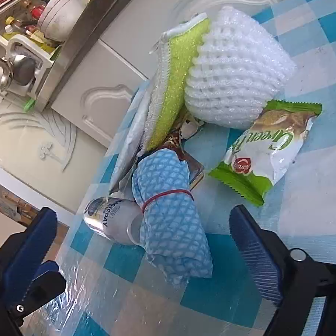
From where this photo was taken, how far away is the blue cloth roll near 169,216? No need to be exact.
approx. 14 centimeters
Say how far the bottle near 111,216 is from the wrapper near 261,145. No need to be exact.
approx. 13 centimeters
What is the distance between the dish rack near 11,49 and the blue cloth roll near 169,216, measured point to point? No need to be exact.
approx. 67 centimeters
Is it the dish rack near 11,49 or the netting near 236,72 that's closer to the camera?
the netting
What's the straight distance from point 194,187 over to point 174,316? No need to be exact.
approx. 11 centimeters
